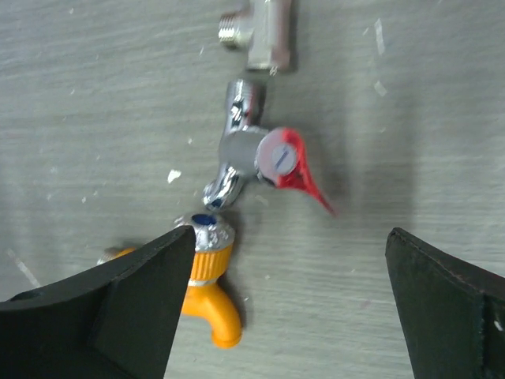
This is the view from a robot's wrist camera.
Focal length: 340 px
<question>Sorting the small silver fitting at (253,31) and the orange-yellow faucet at (207,303) by pixel row counted from the top, largest first, which ends up first in the list: the orange-yellow faucet at (207,303) or the small silver fitting at (253,31)? Answer in JSON.</question>
<answer>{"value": "the orange-yellow faucet"}</answer>
<question>If a perception system reported the orange-yellow faucet at (207,303)'s side relative to the gripper in the camera view without error, which side would it report, right or left? Answer in JSON.</question>
<answer>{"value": "left"}</answer>
